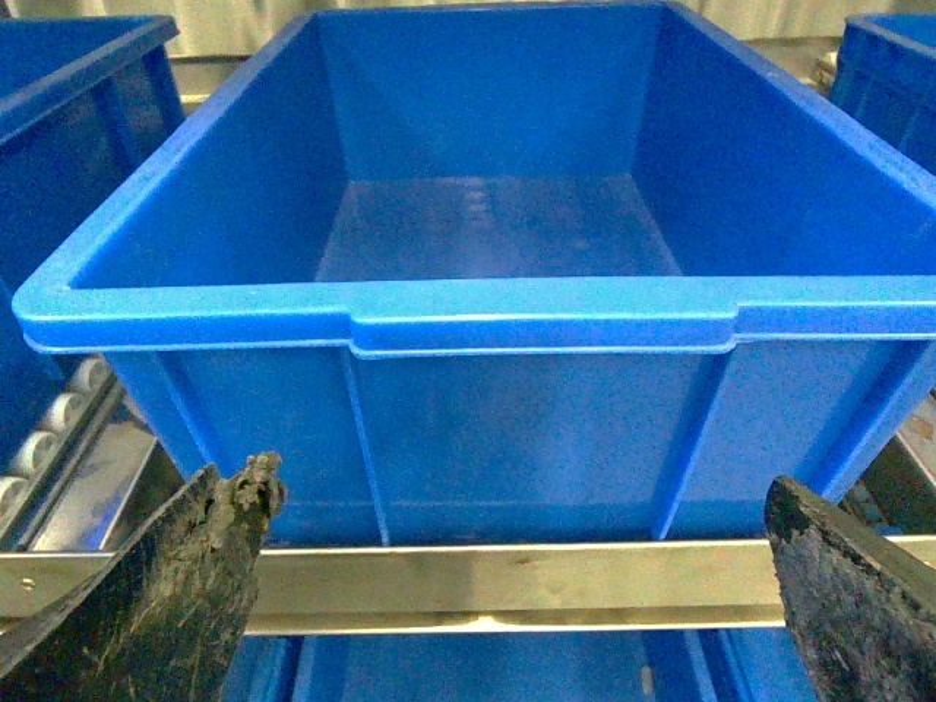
Figure out the distance from the fingertips to the box near <497, 315>. In meters, please.
0.081
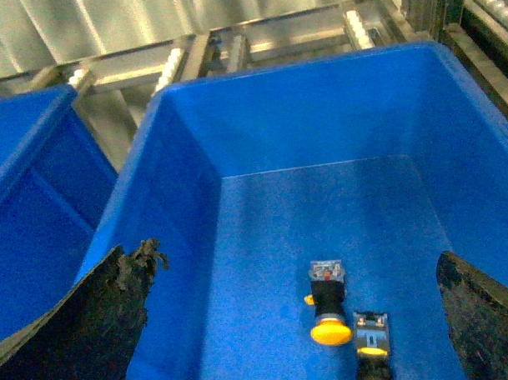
Figure out the distance from the fingertips to the blue box near <275, 139>. In meters, please.
0.388
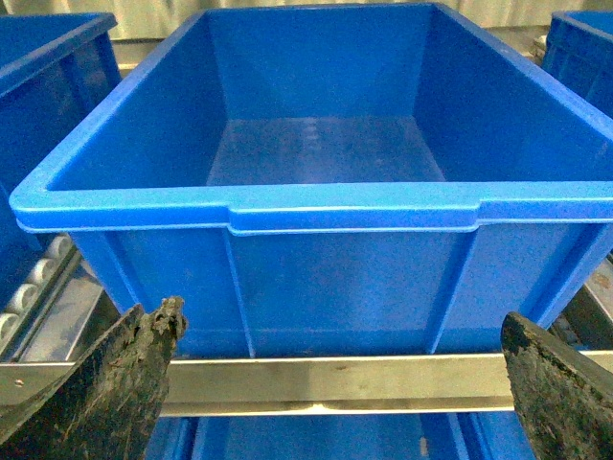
Figure out the distance from the fingertips to the steel bar near <335, 379>. In meters, please.
0.204
